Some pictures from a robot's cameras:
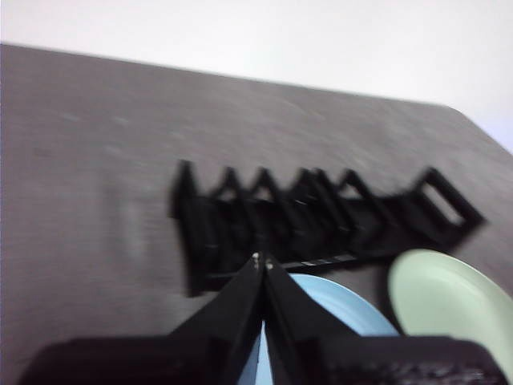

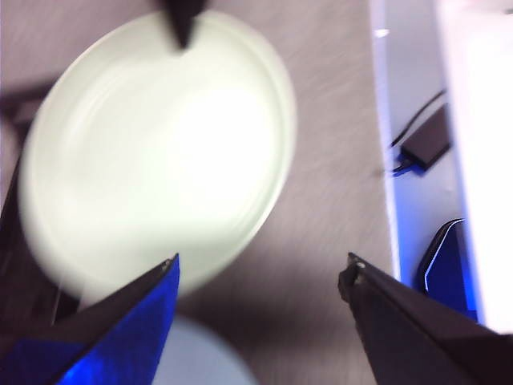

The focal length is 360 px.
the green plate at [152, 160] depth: 26 centimeters
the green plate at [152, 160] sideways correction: left 8 centimeters
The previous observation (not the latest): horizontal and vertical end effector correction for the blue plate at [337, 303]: right 8 centimeters; down 18 centimeters
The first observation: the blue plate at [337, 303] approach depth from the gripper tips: 21 centimeters
